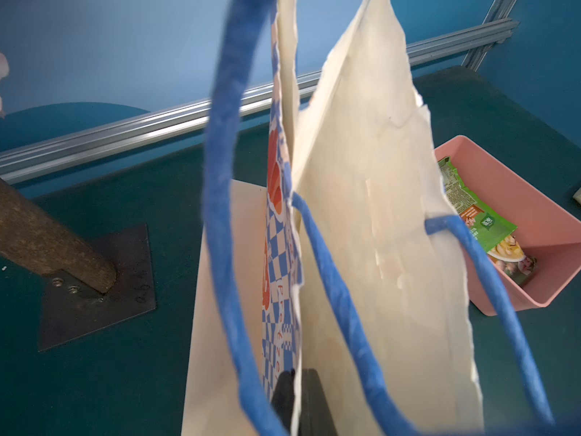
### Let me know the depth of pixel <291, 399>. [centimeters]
approx. 6.9 centimeters

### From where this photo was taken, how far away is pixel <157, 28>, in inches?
approx. 14.4 inches

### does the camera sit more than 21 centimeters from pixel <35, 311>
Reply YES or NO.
YES

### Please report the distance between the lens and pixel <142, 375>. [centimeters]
approx. 29.2 centimeters

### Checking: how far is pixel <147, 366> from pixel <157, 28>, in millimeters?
approx. 424 millimeters

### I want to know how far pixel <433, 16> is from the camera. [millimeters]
approx. 525 millimeters

